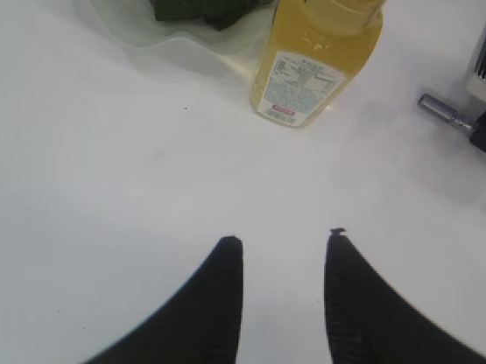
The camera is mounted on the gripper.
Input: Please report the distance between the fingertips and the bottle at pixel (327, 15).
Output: Approximately 5.4 inches
